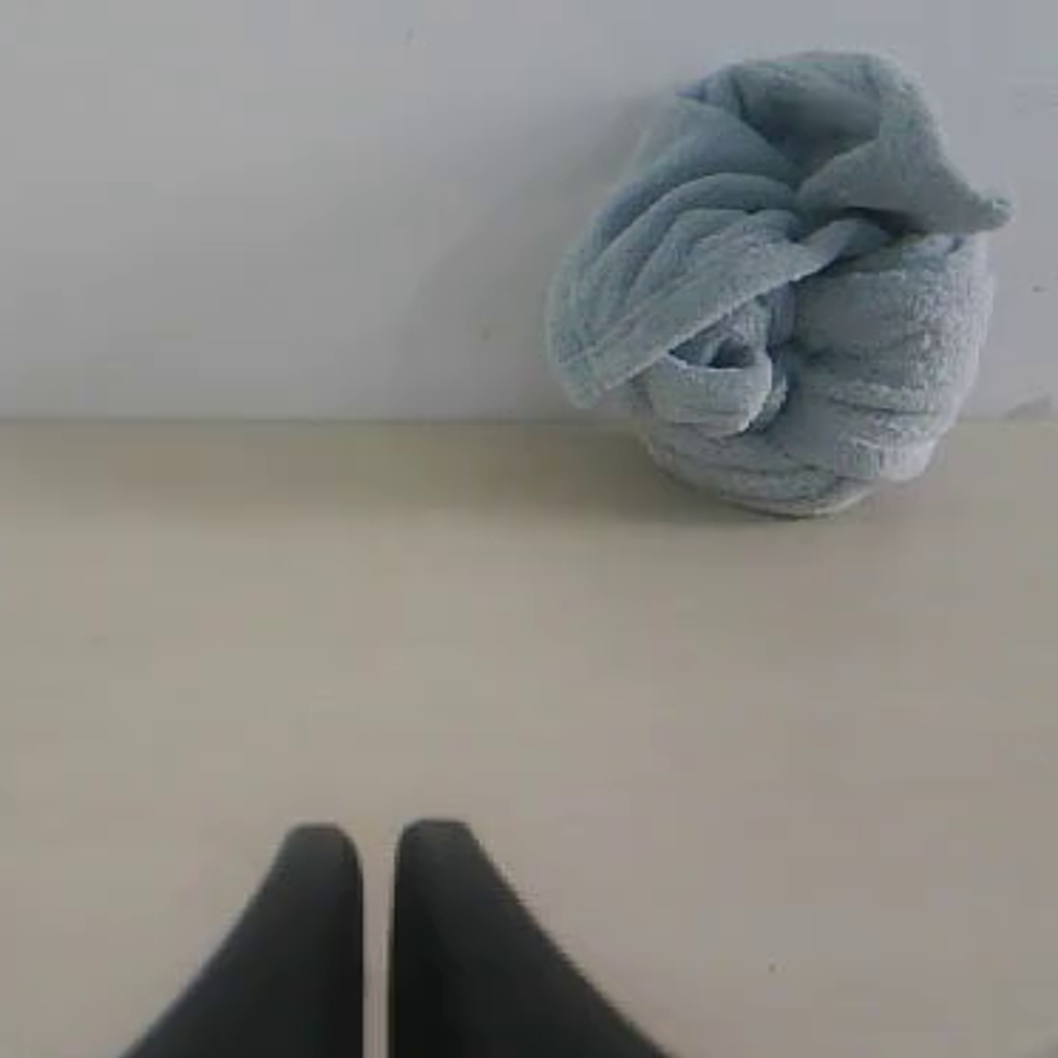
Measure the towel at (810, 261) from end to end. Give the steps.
Real size ≈ 17.5 cm
Edge pixels: (675, 472), (919, 92)
Size in pixels = √((919 − 675)² + (472 − 92)²) = 452 px
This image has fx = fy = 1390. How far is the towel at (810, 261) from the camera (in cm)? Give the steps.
Depth = focal length × real size ÷ size in pixels = 1390 × 17.5 ÷ 452 = 53.8 cm
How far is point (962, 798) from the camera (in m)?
0.449
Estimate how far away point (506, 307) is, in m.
0.667
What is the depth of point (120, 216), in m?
0.635
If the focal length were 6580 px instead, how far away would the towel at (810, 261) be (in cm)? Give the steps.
Depth = focal length × real size ÷ size in pixels = 6580 × 17.5 ÷ 452 = 254.8 cm
